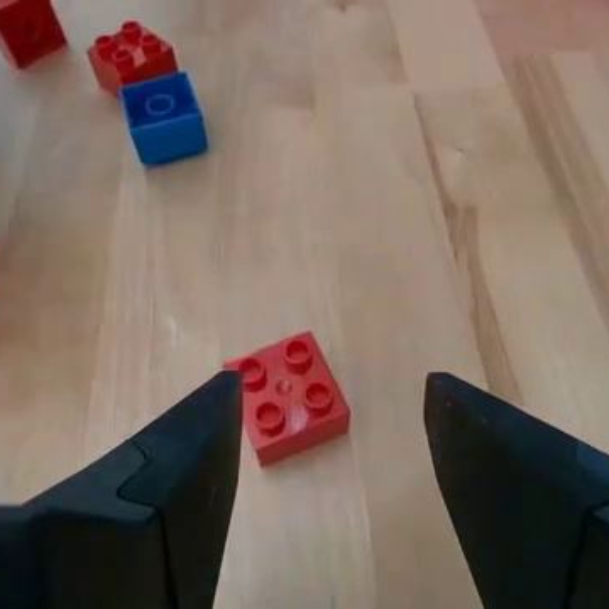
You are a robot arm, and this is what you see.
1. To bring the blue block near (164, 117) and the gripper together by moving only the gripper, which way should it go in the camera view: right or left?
left
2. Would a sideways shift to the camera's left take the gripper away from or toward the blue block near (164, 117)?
toward
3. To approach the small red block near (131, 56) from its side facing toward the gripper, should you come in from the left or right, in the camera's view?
right
